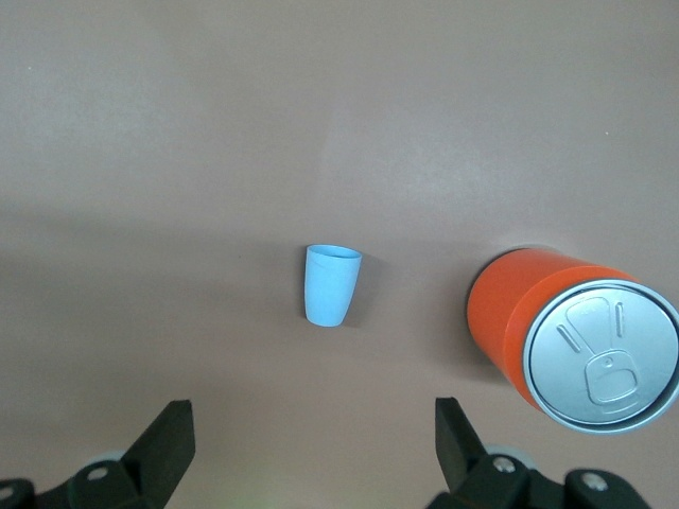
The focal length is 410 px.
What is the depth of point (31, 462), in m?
0.710
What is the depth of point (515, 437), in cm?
64.7
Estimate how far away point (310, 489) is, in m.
0.683
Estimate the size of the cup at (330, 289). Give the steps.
Real size ≈ 12.1 cm
Opposite edges: (328, 325), (334, 245)
Apparent size = √((334 − 328)² + (325 − 245)²) = 80 px
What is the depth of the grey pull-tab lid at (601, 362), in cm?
43.9
